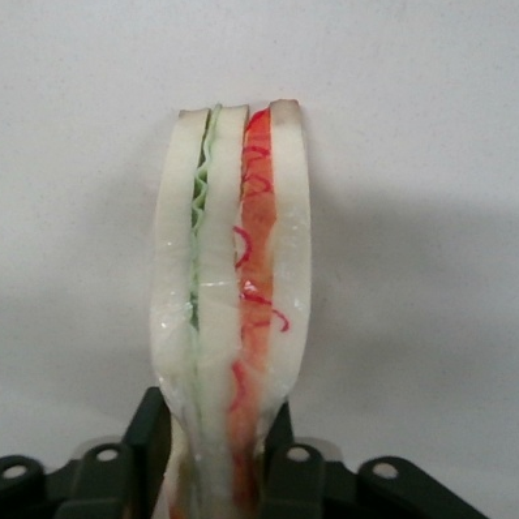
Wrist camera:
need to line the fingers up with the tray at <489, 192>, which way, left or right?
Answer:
Going by the photo, right.
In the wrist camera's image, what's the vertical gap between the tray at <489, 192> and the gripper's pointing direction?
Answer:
Looks like 3 inches up.
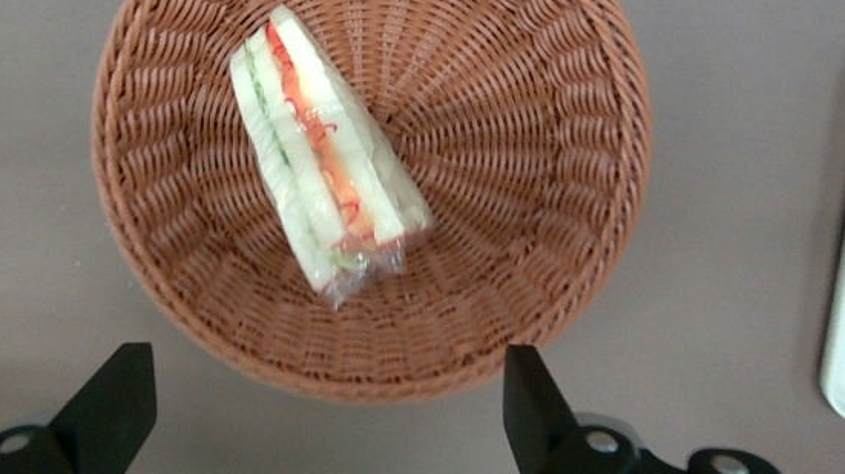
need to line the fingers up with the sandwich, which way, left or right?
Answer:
Going by the photo, left.
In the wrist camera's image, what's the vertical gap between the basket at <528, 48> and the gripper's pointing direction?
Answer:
Looks like 3 inches up.
